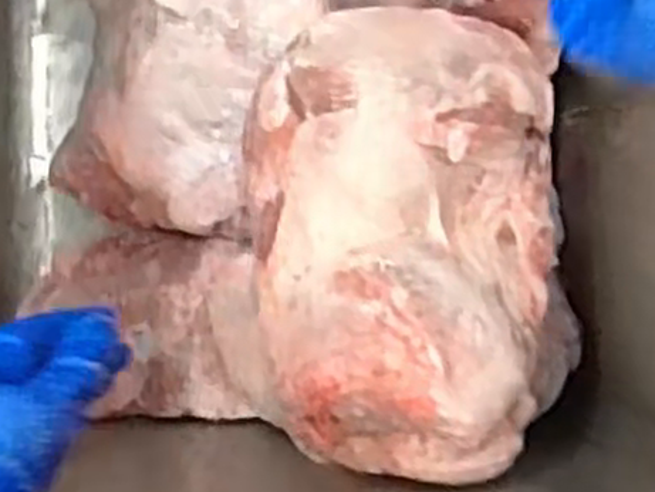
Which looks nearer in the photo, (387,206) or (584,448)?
(387,206)

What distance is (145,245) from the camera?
113.3 cm

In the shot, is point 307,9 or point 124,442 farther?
point 124,442

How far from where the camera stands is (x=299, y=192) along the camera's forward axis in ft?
2.84

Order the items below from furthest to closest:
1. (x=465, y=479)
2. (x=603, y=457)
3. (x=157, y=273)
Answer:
1. (x=157, y=273)
2. (x=603, y=457)
3. (x=465, y=479)

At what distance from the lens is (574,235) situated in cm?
98.3

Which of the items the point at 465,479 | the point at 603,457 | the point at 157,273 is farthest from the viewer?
the point at 157,273

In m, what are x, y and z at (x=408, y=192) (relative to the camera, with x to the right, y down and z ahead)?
(0.064, -0.042, 0.829)

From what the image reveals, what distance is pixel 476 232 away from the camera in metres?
0.85

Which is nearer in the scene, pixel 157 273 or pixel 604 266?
pixel 604 266

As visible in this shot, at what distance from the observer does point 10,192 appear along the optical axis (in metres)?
1.16

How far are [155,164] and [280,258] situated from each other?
0.21 m

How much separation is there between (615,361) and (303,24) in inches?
15.57

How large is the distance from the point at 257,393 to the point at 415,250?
0.23 metres

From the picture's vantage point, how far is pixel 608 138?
0.88 metres

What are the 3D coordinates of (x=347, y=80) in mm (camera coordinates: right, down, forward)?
(16, -133, 854)

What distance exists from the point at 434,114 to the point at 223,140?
0.25 metres

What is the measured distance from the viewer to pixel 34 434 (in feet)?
1.68

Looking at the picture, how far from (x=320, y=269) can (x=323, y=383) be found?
3.96 inches

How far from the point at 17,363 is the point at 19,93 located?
0.68m

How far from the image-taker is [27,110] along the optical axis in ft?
3.86

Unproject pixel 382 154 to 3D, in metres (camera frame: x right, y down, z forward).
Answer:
(0.043, -0.071, 0.827)

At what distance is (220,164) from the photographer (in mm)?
1011
